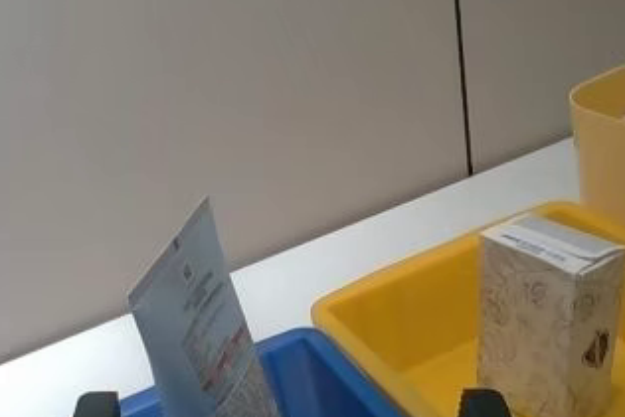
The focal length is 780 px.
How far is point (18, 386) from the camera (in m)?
0.52
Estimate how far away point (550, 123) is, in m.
0.65
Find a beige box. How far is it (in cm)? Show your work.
Position in the image: (550, 289)
Edge pixels: (481, 320), (615, 332)
Apparent size = √((615 − 481)² + (332 − 320)²) = 135 px
Actual size ≈ 6.3 cm
Depth = focal length × actual size ÷ apparent size = 780 × 6.3 ÷ 135 = 36.4 cm
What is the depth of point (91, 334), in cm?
54.8
